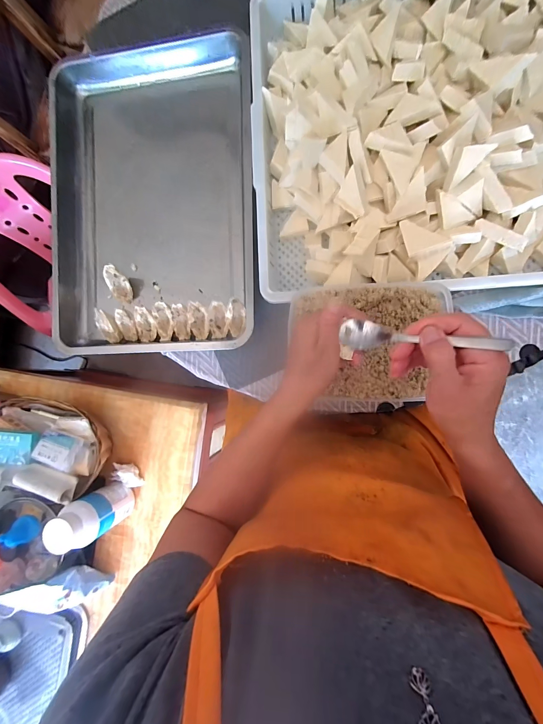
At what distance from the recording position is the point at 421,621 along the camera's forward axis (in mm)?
191

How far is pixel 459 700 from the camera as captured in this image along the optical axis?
0.157 metres

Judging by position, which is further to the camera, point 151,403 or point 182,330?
point 151,403

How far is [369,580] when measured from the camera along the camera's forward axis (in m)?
0.217

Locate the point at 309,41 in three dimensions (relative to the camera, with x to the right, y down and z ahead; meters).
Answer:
(0.056, -0.474, 0.443)

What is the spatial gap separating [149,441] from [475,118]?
750 mm

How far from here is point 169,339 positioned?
503 millimetres

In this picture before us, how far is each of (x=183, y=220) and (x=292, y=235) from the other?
18.5 centimetres

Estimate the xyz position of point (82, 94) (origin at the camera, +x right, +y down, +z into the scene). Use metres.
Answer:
(-0.341, -0.483, 0.543)

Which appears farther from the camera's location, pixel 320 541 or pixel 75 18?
pixel 75 18

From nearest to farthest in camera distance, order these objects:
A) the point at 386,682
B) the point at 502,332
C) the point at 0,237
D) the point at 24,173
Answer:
the point at 386,682 → the point at 502,332 → the point at 24,173 → the point at 0,237

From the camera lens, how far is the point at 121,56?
513 millimetres

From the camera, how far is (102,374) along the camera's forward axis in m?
1.328

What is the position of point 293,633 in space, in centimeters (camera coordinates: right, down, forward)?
(1.4, 17.0, 18.8)

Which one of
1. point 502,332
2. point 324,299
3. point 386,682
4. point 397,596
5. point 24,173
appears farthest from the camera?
point 24,173

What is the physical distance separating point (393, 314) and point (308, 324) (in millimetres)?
157

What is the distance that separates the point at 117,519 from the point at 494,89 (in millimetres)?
912

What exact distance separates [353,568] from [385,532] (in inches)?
1.41

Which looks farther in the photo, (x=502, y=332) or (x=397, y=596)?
(x=502, y=332)

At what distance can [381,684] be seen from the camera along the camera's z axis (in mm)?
167

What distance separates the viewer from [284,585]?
8.47 inches

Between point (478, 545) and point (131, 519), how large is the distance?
67.2 centimetres

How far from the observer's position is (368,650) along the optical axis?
181 mm
